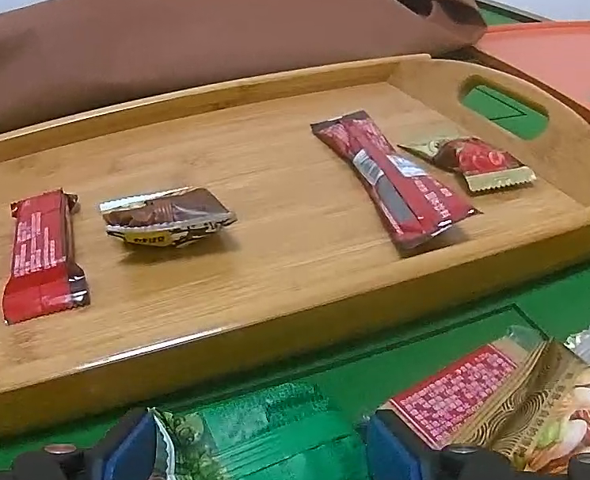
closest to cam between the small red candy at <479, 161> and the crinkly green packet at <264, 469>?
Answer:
Pretty sure it's the crinkly green packet.
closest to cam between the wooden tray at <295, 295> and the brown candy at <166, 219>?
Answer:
Pretty sure it's the wooden tray.
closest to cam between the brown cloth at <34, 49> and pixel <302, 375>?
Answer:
Pretty sure it's pixel <302, 375>.
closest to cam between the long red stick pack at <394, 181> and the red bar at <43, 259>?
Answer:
Pretty sure it's the red bar.
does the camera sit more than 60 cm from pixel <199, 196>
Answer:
no
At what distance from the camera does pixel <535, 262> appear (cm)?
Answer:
23.4 cm.
